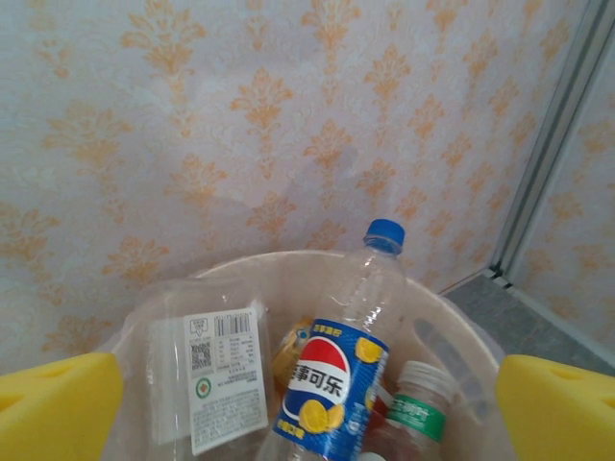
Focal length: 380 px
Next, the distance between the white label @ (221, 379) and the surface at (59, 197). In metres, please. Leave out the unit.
0.19
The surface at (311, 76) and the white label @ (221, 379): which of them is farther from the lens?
surface at (311, 76)
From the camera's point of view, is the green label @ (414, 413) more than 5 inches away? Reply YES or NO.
YES
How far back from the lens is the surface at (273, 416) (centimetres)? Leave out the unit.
27
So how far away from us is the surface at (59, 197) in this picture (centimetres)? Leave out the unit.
29
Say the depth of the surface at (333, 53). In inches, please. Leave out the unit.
14
